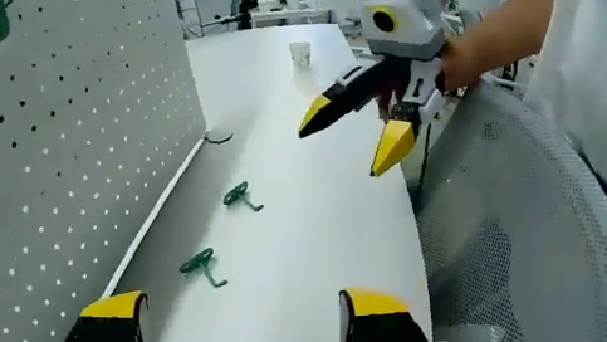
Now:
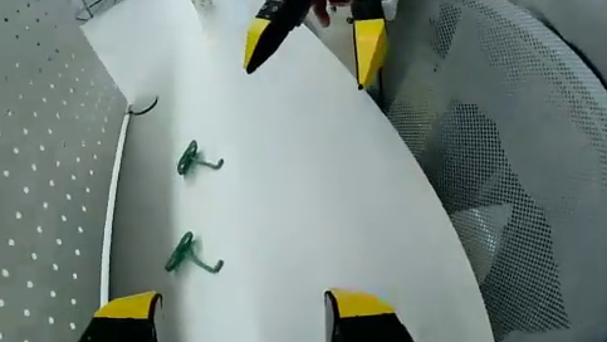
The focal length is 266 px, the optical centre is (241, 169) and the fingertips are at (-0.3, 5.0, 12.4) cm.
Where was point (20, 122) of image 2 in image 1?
[100, 121]
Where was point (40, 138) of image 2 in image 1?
[113, 140]
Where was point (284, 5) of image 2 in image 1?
[345, 91]
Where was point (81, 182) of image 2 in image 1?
[132, 190]
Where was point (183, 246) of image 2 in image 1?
[201, 258]
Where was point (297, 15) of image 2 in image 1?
[355, 102]
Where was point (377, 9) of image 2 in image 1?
[414, 113]
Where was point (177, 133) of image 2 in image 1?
[236, 170]
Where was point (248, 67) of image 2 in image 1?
[300, 133]
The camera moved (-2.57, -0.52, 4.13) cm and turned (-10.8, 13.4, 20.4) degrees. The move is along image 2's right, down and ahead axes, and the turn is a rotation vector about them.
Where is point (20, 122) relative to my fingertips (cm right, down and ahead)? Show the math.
In image 1: (100, 121)
Lens distortion: too large to triangulate
Estimated depth ≈ 18.2 cm
Right of the camera ≈ -20.6 cm
Down from the camera ≈ -4.4 cm
Offset = (right, down, depth) - fingertips = (-20.6, -4.4, 18.2) - (-0.3, 5.0, 12.4) = (-20.3, -9.4, 5.8) cm
Between the fingers? no
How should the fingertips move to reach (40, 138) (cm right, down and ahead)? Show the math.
In image 1: (113, 140)
Lens distortion: too large to triangulate
Estimated depth ≈ 20.9 cm
Right of the camera ≈ -20.0 cm
Down from the camera ≈ -3.1 cm
Offset = (right, down, depth) - fingertips = (-20.0, -3.1, 20.9) - (-0.3, 5.0, 12.4) = (-19.7, -8.1, 8.5) cm
Between the fingers? no
